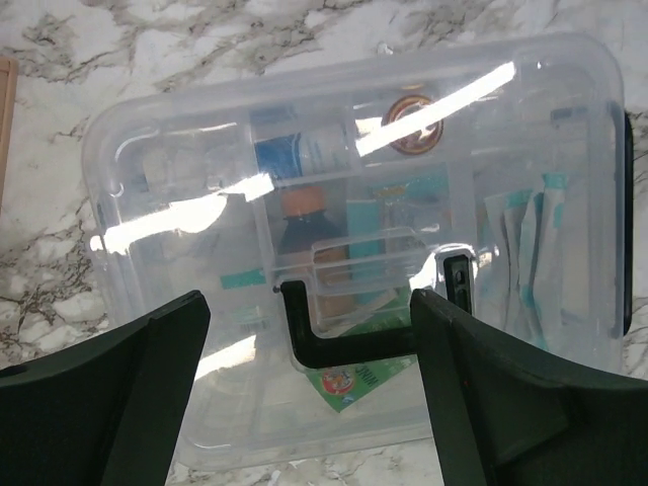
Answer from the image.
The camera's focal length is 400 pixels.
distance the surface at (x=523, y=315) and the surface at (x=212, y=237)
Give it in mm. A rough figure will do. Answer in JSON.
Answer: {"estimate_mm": 139}
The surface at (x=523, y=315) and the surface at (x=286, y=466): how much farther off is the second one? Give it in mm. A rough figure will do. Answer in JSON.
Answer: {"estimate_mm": 161}
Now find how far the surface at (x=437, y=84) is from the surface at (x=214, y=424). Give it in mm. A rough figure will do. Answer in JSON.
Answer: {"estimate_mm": 175}
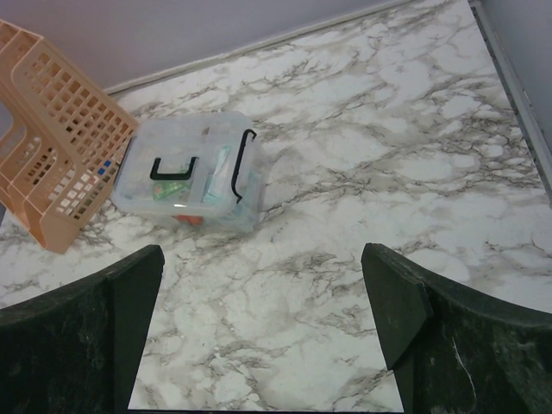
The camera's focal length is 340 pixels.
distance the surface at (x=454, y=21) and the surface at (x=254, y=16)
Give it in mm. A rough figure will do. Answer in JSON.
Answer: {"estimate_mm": 400}
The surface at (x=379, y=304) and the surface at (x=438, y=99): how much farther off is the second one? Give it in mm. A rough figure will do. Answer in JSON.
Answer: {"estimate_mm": 437}
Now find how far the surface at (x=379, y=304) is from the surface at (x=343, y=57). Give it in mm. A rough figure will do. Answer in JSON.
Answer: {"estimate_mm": 646}
